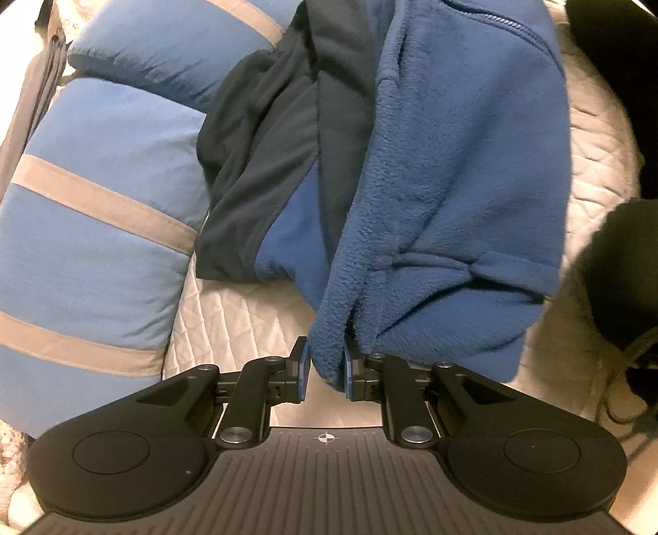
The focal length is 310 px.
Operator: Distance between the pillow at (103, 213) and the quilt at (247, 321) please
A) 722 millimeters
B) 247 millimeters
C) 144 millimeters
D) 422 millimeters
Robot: B) 247 millimeters
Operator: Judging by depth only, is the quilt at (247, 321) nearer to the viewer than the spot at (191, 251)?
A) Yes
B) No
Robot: A) Yes
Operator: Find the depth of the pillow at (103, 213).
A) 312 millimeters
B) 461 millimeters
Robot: A) 312 millimeters
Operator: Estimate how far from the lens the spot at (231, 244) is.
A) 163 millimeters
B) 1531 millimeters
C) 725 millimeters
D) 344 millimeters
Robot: D) 344 millimeters
